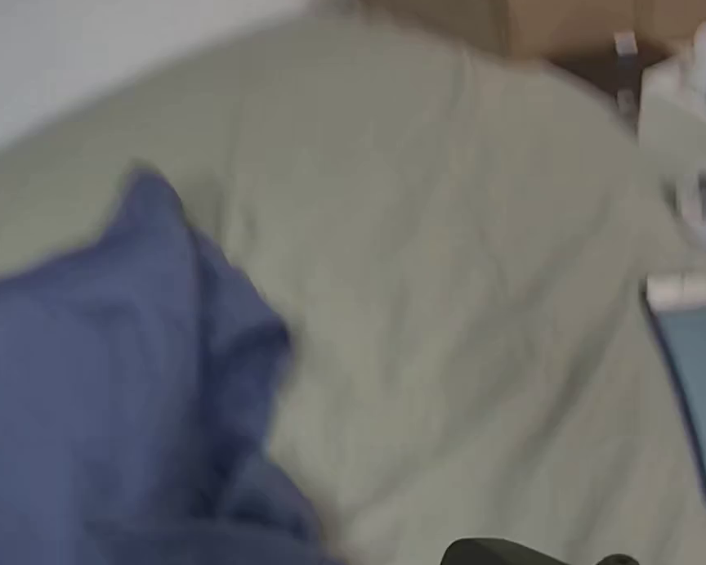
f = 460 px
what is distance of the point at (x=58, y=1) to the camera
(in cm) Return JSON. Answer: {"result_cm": 75.7}
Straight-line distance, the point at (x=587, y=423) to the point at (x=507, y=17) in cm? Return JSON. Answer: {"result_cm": 51.6}
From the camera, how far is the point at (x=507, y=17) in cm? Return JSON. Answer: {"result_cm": 55.1}
